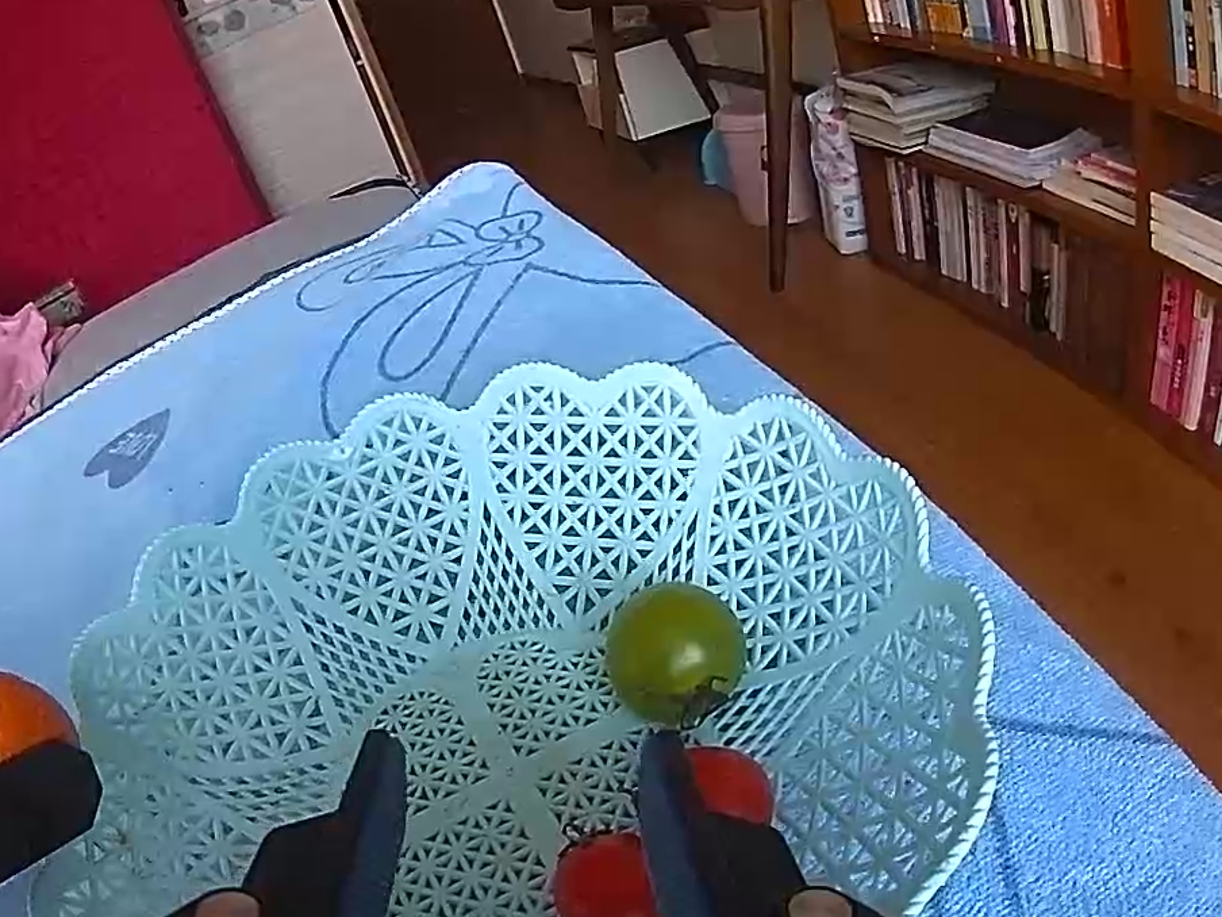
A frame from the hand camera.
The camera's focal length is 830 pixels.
A straight line from the red tomato near x=603, y=886 to the pale blue lattice basket near x=423, y=574 would be 0.125 m long.
The breadth of the green tomato near x=671, y=641 is about 0.035 m.
